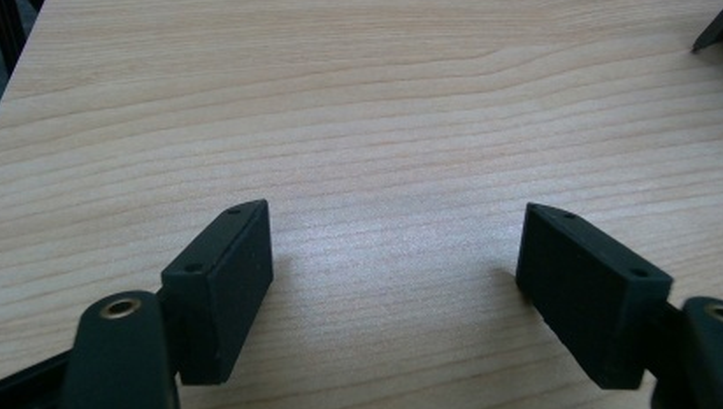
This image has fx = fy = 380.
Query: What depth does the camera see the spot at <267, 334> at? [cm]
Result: Around 10.2cm
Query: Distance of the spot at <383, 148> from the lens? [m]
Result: Around 0.132m
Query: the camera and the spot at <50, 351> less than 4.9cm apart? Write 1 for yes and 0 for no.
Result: 0
